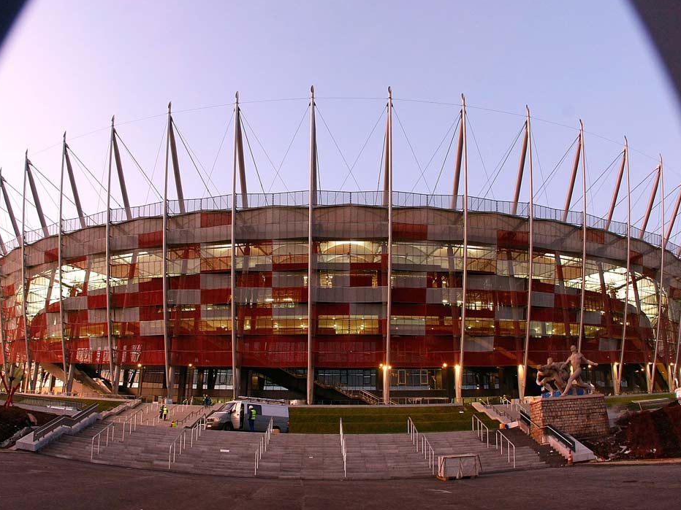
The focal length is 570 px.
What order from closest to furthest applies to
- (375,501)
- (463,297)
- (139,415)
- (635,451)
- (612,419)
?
(375,501) → (635,451) → (612,419) → (139,415) → (463,297)

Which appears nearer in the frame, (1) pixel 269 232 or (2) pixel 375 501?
(2) pixel 375 501

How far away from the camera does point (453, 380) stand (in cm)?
6680

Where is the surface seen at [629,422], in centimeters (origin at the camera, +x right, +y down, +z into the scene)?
(1747, 1011, 3417)

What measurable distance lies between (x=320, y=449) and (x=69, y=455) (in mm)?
13942

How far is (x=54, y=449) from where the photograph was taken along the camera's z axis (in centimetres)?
3222

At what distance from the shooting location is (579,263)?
6778cm

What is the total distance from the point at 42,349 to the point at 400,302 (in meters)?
45.8

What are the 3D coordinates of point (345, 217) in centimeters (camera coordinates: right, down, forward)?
(60, -415, 6187)

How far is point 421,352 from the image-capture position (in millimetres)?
60339

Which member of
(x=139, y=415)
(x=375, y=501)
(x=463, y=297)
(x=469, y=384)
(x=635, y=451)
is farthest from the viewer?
(x=469, y=384)

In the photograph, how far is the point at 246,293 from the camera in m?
61.5

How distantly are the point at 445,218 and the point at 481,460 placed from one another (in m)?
36.3

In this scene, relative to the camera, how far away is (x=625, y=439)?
3102cm

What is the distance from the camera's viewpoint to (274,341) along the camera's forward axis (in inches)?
2379

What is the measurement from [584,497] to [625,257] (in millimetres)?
62473

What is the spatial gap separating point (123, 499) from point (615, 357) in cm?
6524

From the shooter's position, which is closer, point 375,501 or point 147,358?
point 375,501

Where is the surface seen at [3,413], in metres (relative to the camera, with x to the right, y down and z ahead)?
(-21.24, 9.99, 35.66)

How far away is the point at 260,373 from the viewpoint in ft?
217

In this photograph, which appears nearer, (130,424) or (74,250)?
(130,424)

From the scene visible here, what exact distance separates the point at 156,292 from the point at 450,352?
3316 centimetres

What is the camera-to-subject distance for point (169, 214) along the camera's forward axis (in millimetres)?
64960
